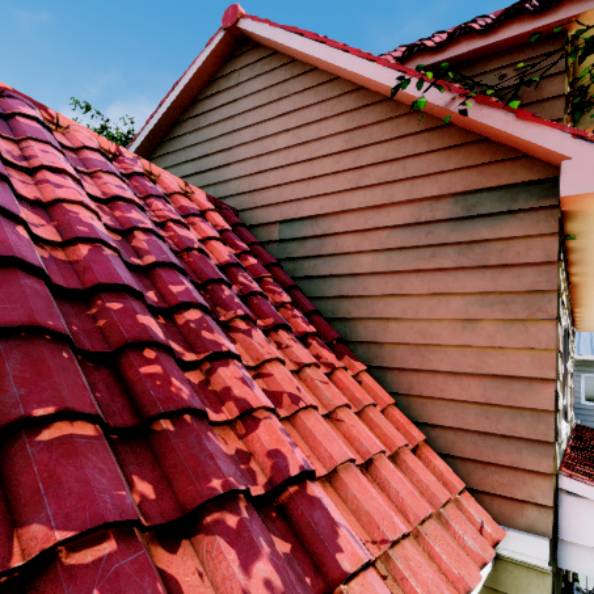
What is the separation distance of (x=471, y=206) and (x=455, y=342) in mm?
1322

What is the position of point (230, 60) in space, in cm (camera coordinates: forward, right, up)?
(660, -104, 359)

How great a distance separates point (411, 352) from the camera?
165 inches

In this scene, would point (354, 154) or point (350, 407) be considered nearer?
point (350, 407)

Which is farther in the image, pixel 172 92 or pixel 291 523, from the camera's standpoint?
pixel 172 92

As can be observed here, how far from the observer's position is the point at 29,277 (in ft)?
6.08

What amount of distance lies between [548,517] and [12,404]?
3811mm

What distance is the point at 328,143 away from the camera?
5.24 meters

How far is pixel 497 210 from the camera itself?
4006mm

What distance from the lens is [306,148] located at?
5422 mm

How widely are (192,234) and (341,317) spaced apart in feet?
6.04

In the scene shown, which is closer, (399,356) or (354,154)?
(399,356)

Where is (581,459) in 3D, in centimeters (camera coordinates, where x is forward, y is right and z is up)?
(436, 294, -169)

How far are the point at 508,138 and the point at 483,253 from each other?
3.40ft

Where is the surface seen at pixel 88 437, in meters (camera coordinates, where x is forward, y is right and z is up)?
(1.40, -0.72, -0.49)

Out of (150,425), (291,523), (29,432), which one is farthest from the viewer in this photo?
(291,523)

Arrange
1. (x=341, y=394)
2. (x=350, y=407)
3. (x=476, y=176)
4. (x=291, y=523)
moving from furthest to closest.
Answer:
(x=476, y=176), (x=341, y=394), (x=350, y=407), (x=291, y=523)

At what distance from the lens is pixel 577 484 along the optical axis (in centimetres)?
329

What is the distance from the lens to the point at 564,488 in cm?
333

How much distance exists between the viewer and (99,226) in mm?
2672

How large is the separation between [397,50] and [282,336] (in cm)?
455

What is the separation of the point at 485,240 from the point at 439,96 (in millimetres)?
1491

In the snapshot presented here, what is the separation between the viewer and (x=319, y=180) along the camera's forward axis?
205 inches
